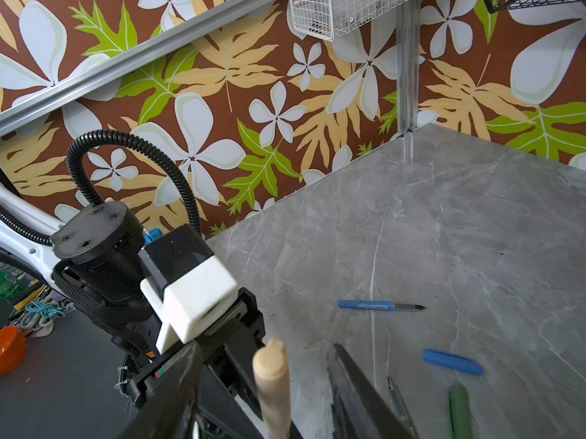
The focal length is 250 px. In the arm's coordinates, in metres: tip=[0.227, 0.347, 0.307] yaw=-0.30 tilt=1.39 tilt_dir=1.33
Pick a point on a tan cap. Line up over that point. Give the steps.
Tan cap: pixel (271, 380)
Where the gripper would land: (259, 359)
Offset right in the picture: about 0.006 m
Offset up in the picture: about -0.010 m
Picture right, in the arm's axes = (cos(yaw), sin(yaw)) = (cos(-0.30), sin(-0.30)) = (0.955, -0.296)
Picture up, in the arm's axes = (-sin(yaw), cos(yaw)) = (0.296, 0.955)
Move = offset right * picture right + offset up * picture up = 0.006 * (0.955, -0.296) + (-0.010) * (0.296, 0.955) = (0.003, -0.011) m
Target = tip + move = (0.227, 0.347) + (0.003, -0.011) = (0.230, 0.336) m
Distance to move = sqrt(0.003^2 + (-0.011)^2) = 0.011 m
Lined up to begin with (within 0.02 m)? 0.011 < 0.02, so yes
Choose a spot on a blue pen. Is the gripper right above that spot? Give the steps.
Blue pen: pixel (380, 305)
Where the gripper would land: (259, 359)
Offset right in the picture: about 0.098 m
Offset up in the picture: about 0.179 m
Picture right, in the arm's axes = (cos(yaw), sin(yaw)) = (cos(-0.30), sin(-0.30)) = (0.955, -0.296)
Picture up, in the arm's axes = (-sin(yaw), cos(yaw)) = (0.296, 0.955)
Move = offset right * picture right + offset up * picture up = 0.098 * (0.955, -0.296) + 0.179 * (0.296, 0.955) = (0.147, 0.142) m
Target = tip + move = (0.227, 0.347) + (0.147, 0.142) = (0.374, 0.489) m
Distance to move = sqrt(0.147^2 + 0.142^2) = 0.204 m
Lined up (within 0.02 m)? 0.204 >= 0.02, so no
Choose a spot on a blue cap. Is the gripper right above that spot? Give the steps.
Blue cap: pixel (453, 362)
Where the gripper would land: (259, 359)
Offset right in the picture: about 0.151 m
Offset up in the picture: about 0.092 m
Picture right, in the arm's axes = (cos(yaw), sin(yaw)) = (cos(-0.30), sin(-0.30)) = (0.955, -0.296)
Picture up, in the arm's axes = (-sin(yaw), cos(yaw)) = (0.296, 0.955)
Move = offset right * picture right + offset up * picture up = 0.151 * (0.955, -0.296) + 0.092 * (0.296, 0.955) = (0.171, 0.043) m
Target = tip + move = (0.227, 0.347) + (0.171, 0.043) = (0.398, 0.390) m
Distance to move = sqrt(0.171^2 + 0.043^2) = 0.176 m
Lined up (within 0.02 m)? 0.176 >= 0.02, so no
